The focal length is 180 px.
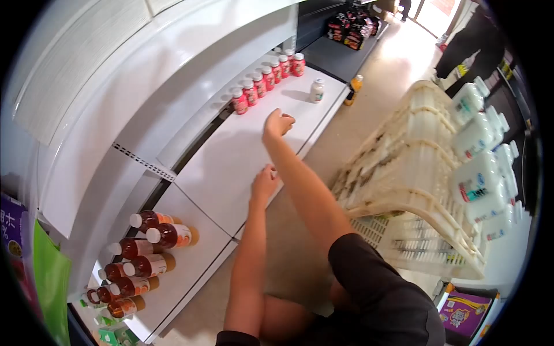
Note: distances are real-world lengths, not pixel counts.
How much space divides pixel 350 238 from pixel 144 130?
544 mm

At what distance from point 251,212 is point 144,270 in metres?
0.405

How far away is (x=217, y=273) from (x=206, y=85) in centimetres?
66.4

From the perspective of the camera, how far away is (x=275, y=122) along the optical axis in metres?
0.451

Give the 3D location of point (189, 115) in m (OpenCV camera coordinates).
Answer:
(-0.245, -0.177, 0.511)

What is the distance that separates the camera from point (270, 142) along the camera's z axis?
0.419 m

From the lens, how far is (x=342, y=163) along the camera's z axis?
2.512 ft

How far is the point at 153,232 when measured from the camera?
14.63 inches

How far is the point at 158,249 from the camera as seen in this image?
0.530 meters

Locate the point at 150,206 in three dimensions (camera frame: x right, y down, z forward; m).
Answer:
(-0.495, 0.149, 0.631)

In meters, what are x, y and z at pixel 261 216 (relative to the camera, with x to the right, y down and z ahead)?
(-0.012, 0.122, 0.466)

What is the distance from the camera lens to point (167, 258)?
540 mm

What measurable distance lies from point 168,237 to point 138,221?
9.8cm

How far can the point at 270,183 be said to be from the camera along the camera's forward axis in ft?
1.792

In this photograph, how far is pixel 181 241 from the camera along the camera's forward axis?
0.470 meters

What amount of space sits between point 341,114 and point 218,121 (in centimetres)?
65.9

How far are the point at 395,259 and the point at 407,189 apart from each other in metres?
0.578

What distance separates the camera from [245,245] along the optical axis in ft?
1.258
